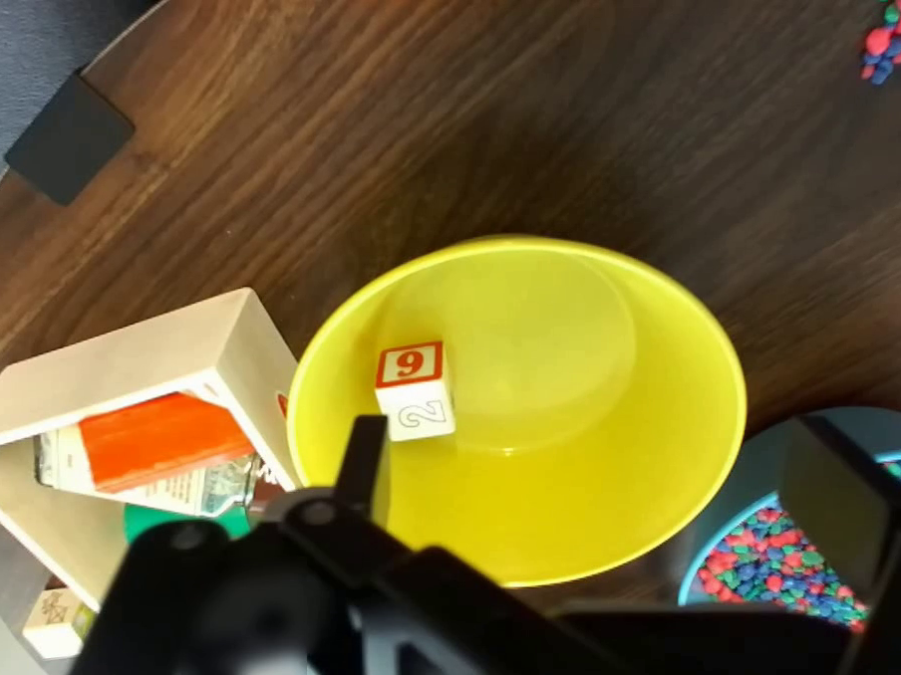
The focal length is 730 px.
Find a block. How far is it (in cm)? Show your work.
Location: (413, 379)
Edges: (406, 345), (420, 438)
Size in the image = sqrt((420 - 406)^2 + (438 - 345)^2) = 94 px
True size ≈ 4.1 cm
Distance from the camera = focal length * true size / size in the image = 730 * 4.1 / 94 = 31.8 cm
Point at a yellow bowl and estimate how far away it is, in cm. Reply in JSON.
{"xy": [581, 464], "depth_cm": 35.5}
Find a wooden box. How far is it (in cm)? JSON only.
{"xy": [208, 351], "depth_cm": 28.3}
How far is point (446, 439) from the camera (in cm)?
36.3
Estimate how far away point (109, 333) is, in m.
0.335
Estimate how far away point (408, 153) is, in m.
0.285
